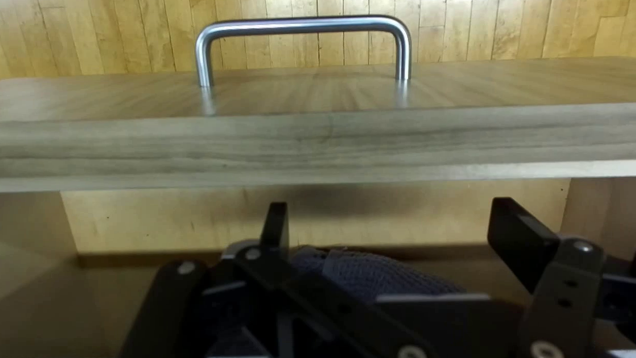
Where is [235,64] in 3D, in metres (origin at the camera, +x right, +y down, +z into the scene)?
(-0.050, -0.070, 0.229)

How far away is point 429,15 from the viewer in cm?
21.5

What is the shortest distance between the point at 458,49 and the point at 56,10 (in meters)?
0.235

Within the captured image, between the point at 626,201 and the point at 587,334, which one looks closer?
the point at 587,334

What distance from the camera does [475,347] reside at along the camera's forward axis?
0.272ft

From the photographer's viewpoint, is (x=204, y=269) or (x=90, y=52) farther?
(x=90, y=52)

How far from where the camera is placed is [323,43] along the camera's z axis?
0.225 metres

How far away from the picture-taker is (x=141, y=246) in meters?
0.278

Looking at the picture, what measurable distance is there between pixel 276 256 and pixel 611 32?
0.761ft

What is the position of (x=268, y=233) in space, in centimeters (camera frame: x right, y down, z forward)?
(-1.7, 1.9, 13.0)

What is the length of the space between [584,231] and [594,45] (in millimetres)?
112

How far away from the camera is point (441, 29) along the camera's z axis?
0.716 feet

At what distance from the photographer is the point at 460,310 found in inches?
3.72

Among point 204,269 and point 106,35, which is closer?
point 204,269

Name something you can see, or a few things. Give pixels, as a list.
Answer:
- metal drawer handle (304,26)
- dark bluish woven cloth (371,272)

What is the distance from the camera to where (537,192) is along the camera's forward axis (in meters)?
0.255

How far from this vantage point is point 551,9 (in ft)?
0.696

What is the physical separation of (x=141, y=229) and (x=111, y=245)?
0.028 meters
